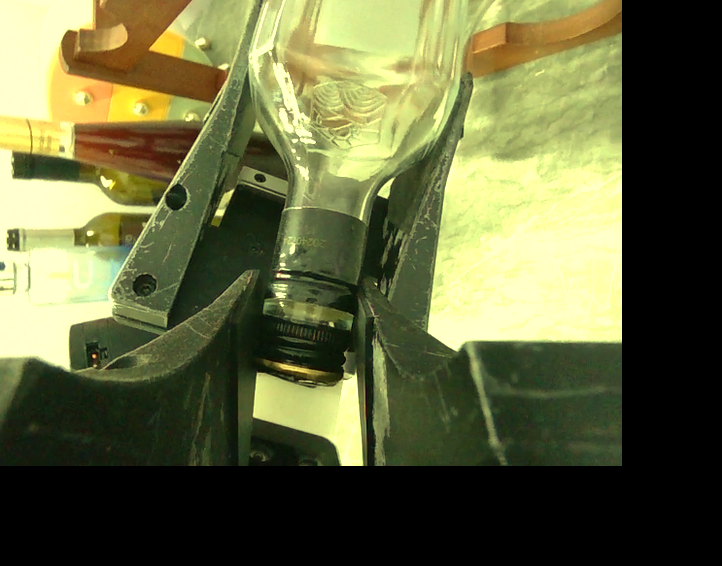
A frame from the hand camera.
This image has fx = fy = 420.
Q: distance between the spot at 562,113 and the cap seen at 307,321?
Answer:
Approximately 259 mm.
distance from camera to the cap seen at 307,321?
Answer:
Approximately 125 mm.
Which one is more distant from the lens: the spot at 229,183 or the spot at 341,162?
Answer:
The spot at 229,183.
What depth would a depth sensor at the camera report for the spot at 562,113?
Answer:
Approximately 282 mm.
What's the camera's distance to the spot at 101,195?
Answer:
Approximately 843 mm.
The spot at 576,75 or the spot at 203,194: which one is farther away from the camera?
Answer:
The spot at 576,75.
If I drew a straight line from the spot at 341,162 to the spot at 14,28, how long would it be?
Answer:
Approximately 910 mm.
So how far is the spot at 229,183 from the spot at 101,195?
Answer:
Approximately 780 mm.
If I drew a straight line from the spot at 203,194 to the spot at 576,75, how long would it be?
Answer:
Approximately 266 mm.
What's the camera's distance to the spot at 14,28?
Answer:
Approximately 773 mm.
